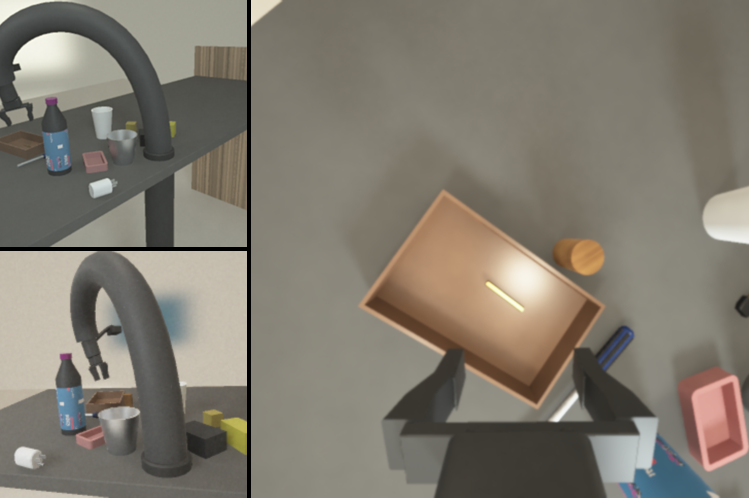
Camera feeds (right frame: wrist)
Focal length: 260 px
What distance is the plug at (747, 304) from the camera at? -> 263 mm
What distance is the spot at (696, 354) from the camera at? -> 268 mm
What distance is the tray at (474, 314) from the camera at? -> 232 mm
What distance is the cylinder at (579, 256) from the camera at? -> 197 mm
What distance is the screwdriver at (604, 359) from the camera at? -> 239 mm
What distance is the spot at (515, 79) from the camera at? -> 227 mm
